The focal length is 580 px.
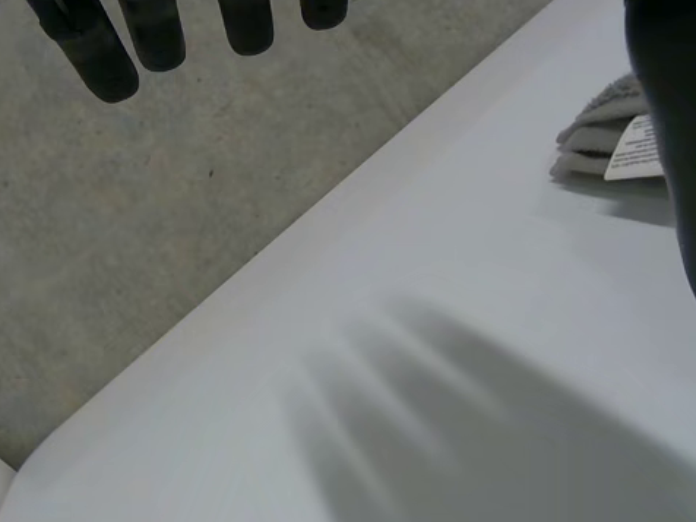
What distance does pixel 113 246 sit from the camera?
592 mm

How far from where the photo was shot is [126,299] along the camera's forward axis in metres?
0.605

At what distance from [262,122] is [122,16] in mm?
171

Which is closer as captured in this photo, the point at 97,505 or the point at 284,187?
the point at 97,505

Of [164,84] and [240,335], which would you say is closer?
[240,335]

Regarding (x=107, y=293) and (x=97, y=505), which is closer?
(x=97, y=505)

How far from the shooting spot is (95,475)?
16.42 inches

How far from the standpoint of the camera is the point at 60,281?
0.583m

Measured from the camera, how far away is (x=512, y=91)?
493mm

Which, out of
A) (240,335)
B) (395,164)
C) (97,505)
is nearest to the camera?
(97,505)

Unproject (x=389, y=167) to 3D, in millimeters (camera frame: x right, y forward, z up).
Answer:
(40, 557, 91)

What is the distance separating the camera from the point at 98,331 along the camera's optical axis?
60.3cm

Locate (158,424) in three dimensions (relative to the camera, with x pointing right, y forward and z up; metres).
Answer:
(-0.137, 0.416, -0.118)

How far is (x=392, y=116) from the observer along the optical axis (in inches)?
25.85

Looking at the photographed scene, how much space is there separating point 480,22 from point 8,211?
0.554 meters

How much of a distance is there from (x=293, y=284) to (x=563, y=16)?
16.00 inches

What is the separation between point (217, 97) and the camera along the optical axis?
1.950 feet

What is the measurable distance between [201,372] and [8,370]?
27.6cm

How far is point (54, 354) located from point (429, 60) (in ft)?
1.712

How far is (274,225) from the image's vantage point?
63.8cm

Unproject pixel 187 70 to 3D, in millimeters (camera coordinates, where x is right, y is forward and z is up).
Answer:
(-165, 581, 196)

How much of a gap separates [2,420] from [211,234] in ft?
0.944

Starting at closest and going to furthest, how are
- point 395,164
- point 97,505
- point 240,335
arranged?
point 97,505
point 240,335
point 395,164
